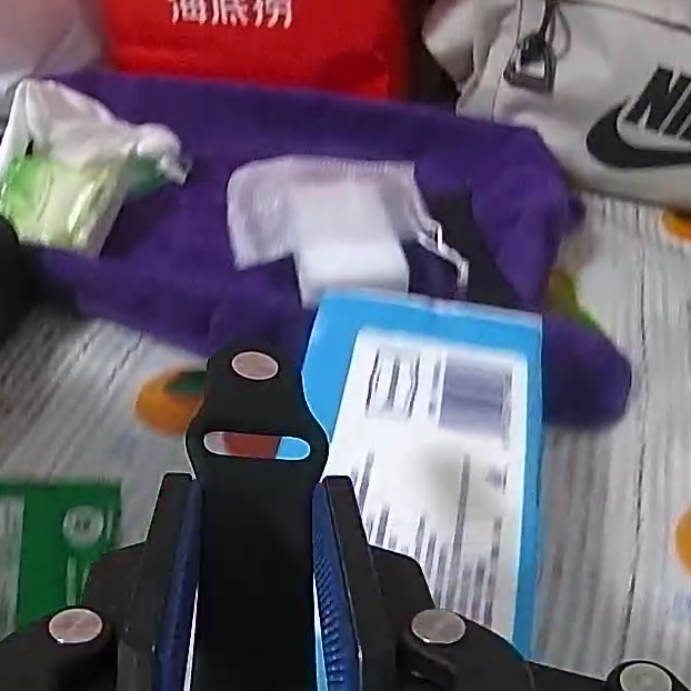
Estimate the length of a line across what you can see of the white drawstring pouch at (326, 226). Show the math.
Actual size ≈ 10.5 cm
Endpoints: (229, 242), (428, 210)
Apparent size = sqrt((428 - 229)^2 + (242 - 210)^2) = 202 px
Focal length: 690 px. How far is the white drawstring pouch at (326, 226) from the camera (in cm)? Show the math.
Distance = focal length * actual size / apparent size = 690 * 10.5 / 202 = 35.9 cm
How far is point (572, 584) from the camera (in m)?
0.23
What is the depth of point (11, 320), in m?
0.34
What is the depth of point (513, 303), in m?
0.29
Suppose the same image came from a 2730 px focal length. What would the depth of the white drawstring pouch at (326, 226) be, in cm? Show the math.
Distance = focal length * actual size / apparent size = 2730 * 10.5 / 202 = 141.9 cm
